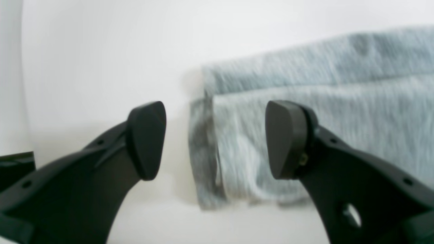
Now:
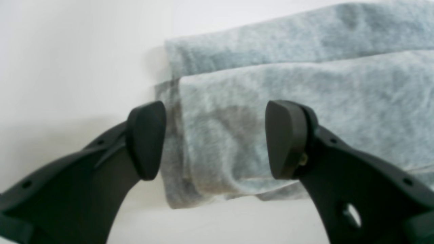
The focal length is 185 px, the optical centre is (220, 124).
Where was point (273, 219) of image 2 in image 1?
[291, 227]
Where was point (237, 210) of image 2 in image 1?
[257, 217]
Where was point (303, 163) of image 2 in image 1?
on the gripper
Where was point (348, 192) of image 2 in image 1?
on the gripper
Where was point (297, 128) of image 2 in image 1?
on the gripper
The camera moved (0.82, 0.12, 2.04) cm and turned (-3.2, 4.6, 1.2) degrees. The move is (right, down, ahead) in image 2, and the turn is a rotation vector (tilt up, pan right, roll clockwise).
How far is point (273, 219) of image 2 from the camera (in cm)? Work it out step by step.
Same point in image 1: (291, 227)
Lens distortion: small
Corrected for the turn = (291, 227) rotated by (3.2, -4.6, -1.2) degrees = (275, 210)
Disparity in y = 210 - 219 = -9 px, too small to triangulate
Depth by eye ~ 18.3 cm
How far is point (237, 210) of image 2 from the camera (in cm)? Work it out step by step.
Same point in image 1: (257, 217)
Lens distortion: small
Corrected for the turn = (257, 217) rotated by (3.2, -4.6, -1.2) degrees = (243, 203)
Disparity in y = 203 - 210 = -7 px, too small to triangulate
Depth by eye ~ 19.1 cm
